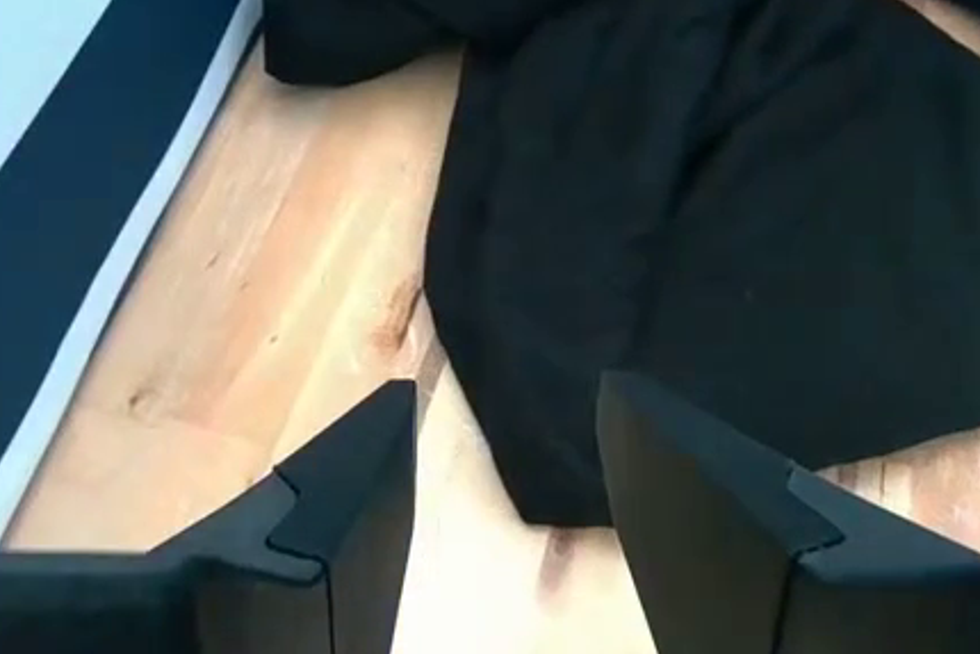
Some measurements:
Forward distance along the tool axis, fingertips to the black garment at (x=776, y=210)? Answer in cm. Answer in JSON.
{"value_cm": 13.7}

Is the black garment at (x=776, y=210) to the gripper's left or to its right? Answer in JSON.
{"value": "right"}

